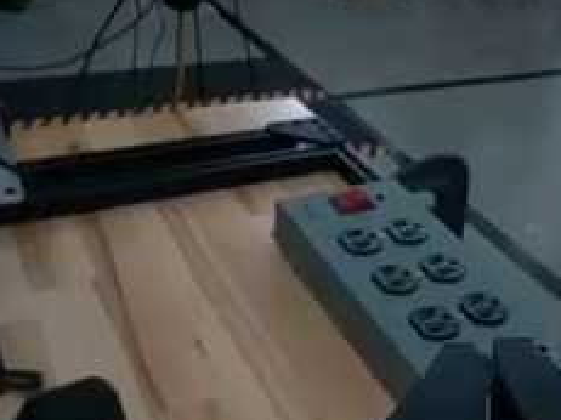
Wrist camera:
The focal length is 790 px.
Depth check: which is nearer the camera, point (535, 137) or point (324, 159)? Use a full sentence.
Measured from the camera, the closer of point (535, 137) and point (324, 159) is point (324, 159).

Depth check: which is nearer the camera, point (231, 338) or point (384, 54)? Use a full sentence.
Measured from the camera, the closer of point (231, 338) and point (384, 54) is point (231, 338).

Depth check: which is nearer the camera, point (452, 103) or point (270, 32)? Use a full sentence.
Measured from the camera, the closer of point (452, 103) and point (270, 32) is point (452, 103).

Point (231, 338) is how far from point (535, 137)? Use a full sentence.
Point (535, 137) and point (231, 338) are 2.53 m apart.

From the viewpoint of this shot, is point (530, 137) under 2 m away? Reply YES or NO.
NO

Roughly how far is point (530, 137) from point (324, 159) in the actual scene? Use a full sentence.
As the crow flies, point (530, 137) to point (324, 159) is 2.28 m.

